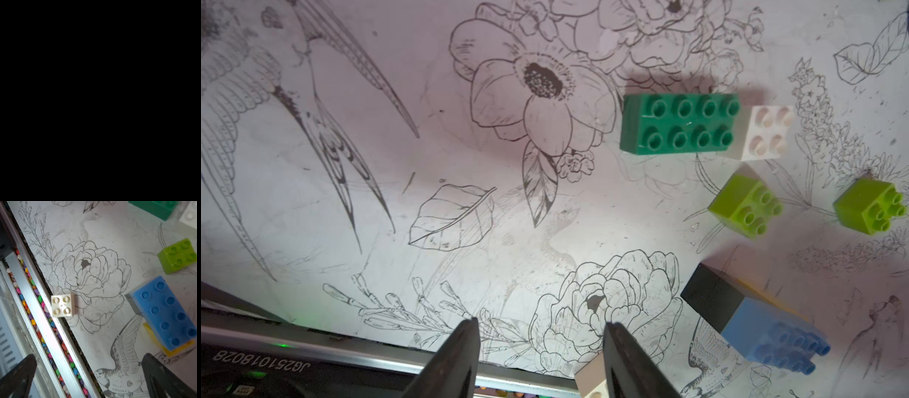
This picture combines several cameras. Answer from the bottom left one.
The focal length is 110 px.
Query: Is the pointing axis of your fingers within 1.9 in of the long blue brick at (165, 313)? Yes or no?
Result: no
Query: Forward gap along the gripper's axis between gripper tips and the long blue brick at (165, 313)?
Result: 0.026 m
